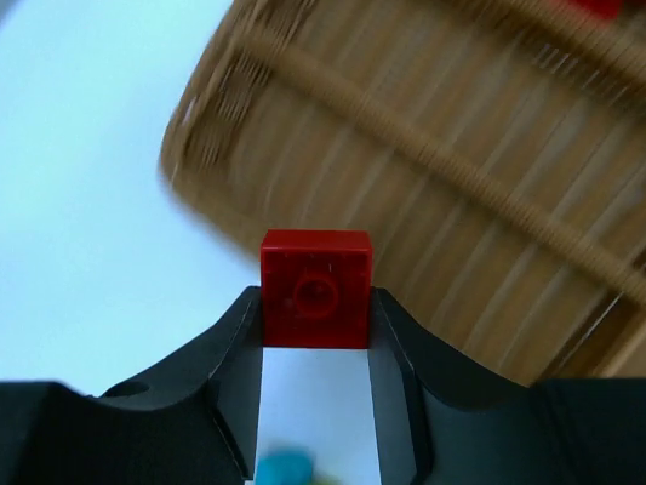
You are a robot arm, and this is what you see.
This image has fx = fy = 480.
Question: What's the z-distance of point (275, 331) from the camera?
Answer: 14.1 centimeters

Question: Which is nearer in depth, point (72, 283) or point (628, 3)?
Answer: point (628, 3)

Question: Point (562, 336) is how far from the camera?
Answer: 28.4 centimeters

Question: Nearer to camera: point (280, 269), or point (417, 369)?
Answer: point (417, 369)

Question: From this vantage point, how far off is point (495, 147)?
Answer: 28.4 centimeters

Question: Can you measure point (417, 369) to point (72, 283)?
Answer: 36.5 centimeters

